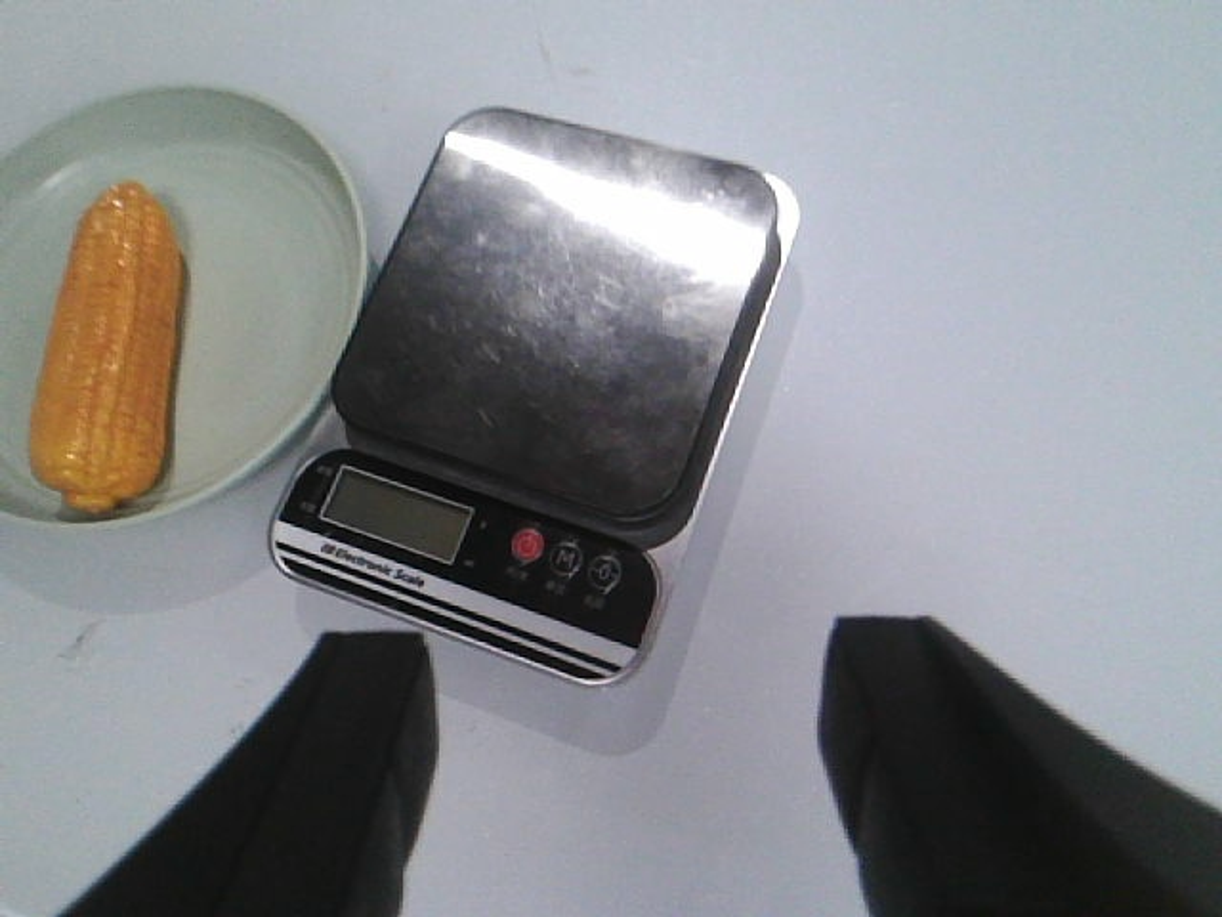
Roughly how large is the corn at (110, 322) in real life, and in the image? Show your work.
True span ~ 13.7 cm
Opposite edges: (89, 510), (127, 182)
Apparent span = sqrt((127 - 89)**2 + (510 - 182)**2) = 330 px
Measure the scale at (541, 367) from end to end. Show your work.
True span ~ 19.9 cm
Opposite edges: (445, 633), (620, 136)
Apparent span = sqrt((620 - 445)**2 + (633 - 136)**2) = 527 px
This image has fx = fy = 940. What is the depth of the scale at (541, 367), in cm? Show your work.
Depth = focal length * true span / apparent span = 940 * 19.9 / 527 = 35.5 cm
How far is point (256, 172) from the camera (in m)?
0.421
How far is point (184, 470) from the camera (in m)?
0.376
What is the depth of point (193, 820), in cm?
8.6
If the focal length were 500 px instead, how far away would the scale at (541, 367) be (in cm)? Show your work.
Depth = focal length * true span / apparent span = 500 * 19.9 / 527 = 18.9 cm
